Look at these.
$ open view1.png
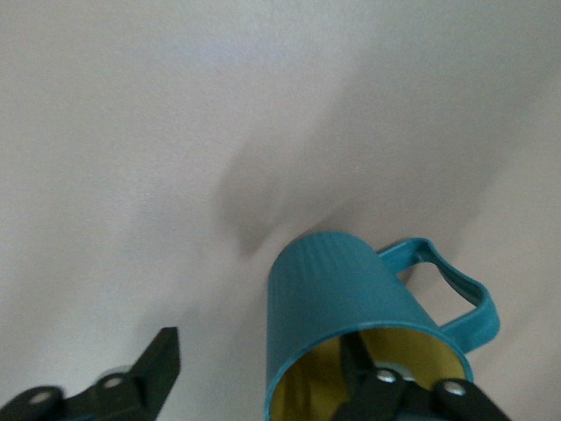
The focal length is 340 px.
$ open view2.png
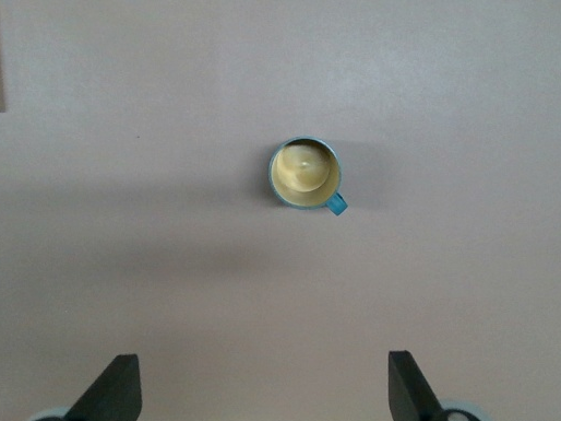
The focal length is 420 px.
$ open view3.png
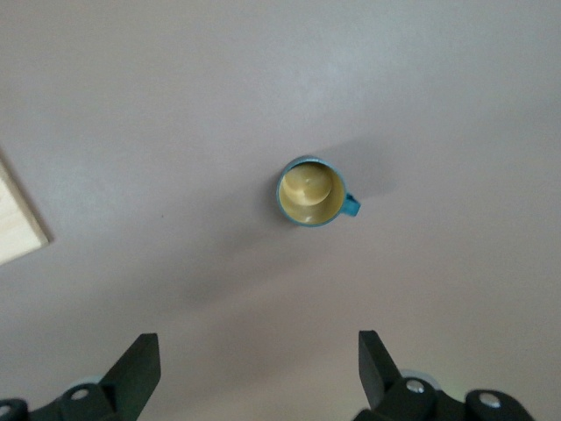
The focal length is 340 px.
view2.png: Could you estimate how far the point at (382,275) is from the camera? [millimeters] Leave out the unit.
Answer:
602
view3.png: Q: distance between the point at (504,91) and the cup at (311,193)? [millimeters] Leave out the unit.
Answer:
300
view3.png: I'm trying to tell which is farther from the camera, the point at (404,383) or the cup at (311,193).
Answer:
cup at (311,193)
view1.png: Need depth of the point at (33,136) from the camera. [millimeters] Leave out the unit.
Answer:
183
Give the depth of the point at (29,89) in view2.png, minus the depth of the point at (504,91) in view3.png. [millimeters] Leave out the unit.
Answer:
105
